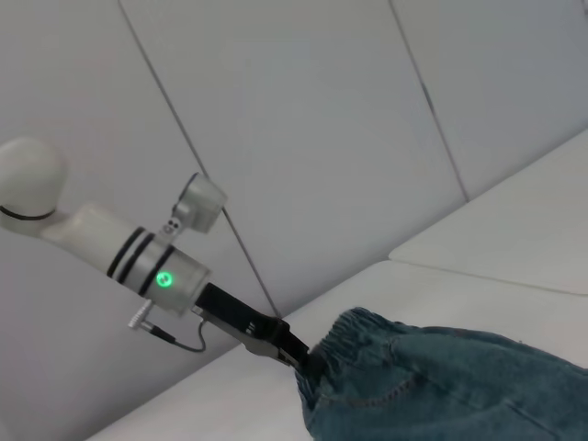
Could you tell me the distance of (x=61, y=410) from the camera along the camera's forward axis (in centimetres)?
80.5

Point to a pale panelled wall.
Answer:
[303, 119]

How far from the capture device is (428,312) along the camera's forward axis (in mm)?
669

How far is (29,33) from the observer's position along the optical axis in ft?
2.42

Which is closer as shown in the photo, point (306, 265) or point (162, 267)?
point (162, 267)

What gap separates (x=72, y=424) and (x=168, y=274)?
0.44 meters

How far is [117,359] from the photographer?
82.0cm

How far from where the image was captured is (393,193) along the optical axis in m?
0.93

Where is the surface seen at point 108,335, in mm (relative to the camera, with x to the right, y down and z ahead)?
(-277, 165, 811)

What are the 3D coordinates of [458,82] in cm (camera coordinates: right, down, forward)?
(26.7, -23.5, 94.1)

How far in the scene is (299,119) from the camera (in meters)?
0.86

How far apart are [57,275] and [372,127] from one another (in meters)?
0.52

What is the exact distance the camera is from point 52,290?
78.1cm

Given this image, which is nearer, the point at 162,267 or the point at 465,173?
the point at 162,267

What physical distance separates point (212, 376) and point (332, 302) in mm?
203

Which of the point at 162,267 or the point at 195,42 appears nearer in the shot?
the point at 162,267

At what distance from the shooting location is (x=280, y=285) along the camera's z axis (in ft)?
2.90

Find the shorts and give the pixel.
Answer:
(440, 386)

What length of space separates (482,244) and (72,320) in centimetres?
58.9
